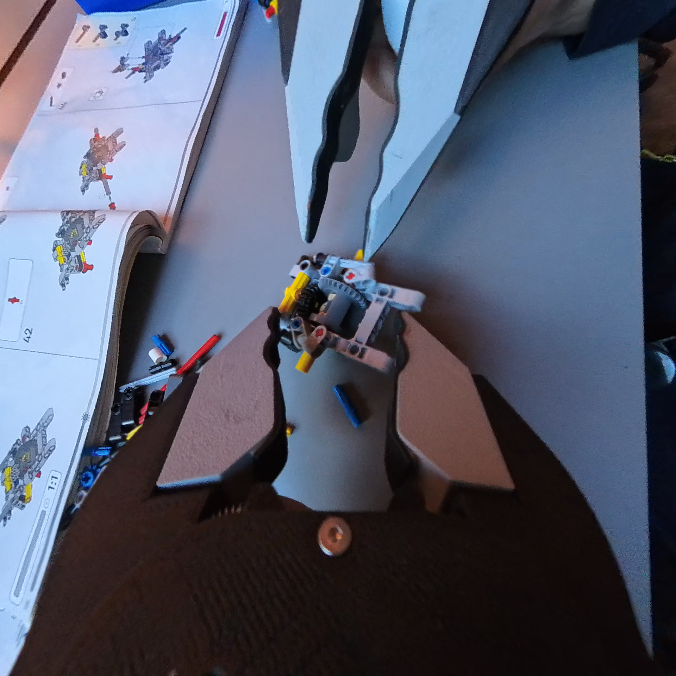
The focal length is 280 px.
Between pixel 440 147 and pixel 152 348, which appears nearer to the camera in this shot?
pixel 440 147

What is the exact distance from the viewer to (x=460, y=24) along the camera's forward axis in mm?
97

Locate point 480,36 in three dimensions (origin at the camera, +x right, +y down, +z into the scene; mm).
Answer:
(48, -102, 96)

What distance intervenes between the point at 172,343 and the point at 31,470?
0.349 ft

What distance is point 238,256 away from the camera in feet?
0.631

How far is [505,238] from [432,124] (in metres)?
0.084

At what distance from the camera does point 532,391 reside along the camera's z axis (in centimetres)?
13.9

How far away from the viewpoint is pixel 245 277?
18.7 centimetres

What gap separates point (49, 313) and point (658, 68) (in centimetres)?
167.2

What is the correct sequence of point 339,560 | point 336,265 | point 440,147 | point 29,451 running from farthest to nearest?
point 29,451
point 336,265
point 440,147
point 339,560

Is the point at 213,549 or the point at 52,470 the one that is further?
the point at 52,470

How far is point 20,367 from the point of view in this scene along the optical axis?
0.599ft

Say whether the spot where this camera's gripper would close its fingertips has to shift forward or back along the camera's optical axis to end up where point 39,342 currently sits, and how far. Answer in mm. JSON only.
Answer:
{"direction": "forward", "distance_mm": 30}

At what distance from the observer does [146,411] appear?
0.160 m

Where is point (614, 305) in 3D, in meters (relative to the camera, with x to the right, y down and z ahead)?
(0.139, -0.016, 0.142)

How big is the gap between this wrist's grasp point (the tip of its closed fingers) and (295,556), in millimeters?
117

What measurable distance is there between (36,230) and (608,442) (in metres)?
0.354

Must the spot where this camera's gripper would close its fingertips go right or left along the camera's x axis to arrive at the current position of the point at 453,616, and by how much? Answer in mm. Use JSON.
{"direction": "right", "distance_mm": 17}

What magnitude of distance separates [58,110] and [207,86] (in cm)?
15.7

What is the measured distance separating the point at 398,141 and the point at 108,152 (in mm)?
260

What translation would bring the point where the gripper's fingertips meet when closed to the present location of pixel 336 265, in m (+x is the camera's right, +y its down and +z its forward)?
(0.000, -0.023, -0.005)

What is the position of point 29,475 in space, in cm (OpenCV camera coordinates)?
(-18.2, 8.1, 16.7)

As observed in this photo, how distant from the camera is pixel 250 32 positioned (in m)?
0.255

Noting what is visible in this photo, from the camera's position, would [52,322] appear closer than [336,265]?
No

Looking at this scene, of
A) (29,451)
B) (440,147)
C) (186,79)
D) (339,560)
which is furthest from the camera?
(186,79)

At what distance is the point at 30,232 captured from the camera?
0.192 meters

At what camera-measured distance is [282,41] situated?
116 mm
